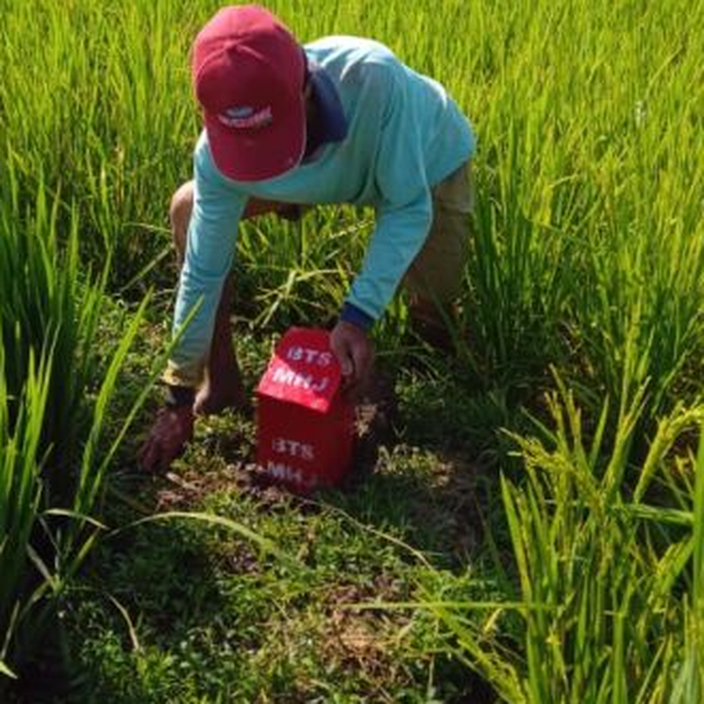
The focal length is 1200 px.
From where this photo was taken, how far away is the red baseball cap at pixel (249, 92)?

1.74 m.

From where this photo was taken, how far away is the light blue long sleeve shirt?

2.06 m.

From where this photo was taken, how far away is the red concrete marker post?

1.97 m.

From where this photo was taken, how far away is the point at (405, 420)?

2.26 m.

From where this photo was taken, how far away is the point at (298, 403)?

1.95 m.

